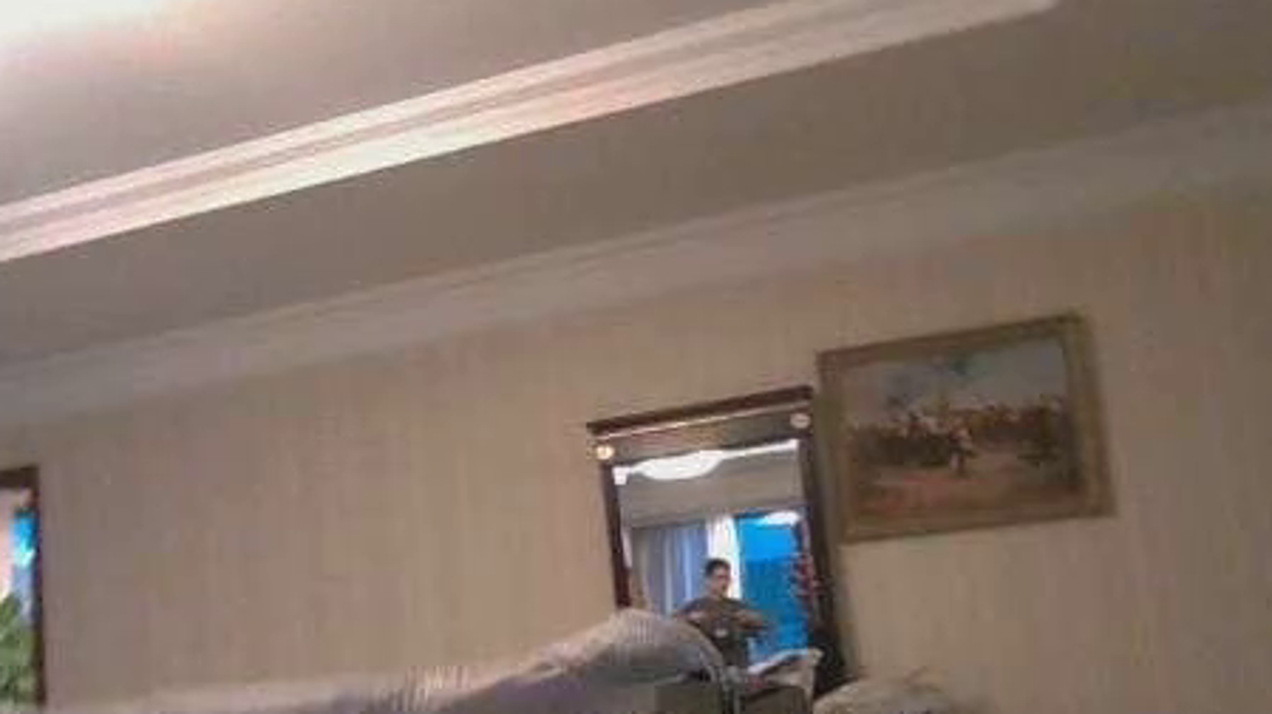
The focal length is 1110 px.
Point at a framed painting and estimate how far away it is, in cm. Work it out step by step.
Location: (964, 426)
Edge pixels: (817, 452), (1097, 412)
Size in the image = sqrt((1097 - 817)^2 + (452 - 412)^2) = 283 px
True size: about 86.5 cm
Distance from the camera = focal length * true size / size in the image = 1110 * 86.5 / 283 = 339.3 cm
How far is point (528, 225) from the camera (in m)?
3.618
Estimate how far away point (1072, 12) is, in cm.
263.7
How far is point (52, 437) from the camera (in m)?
4.467
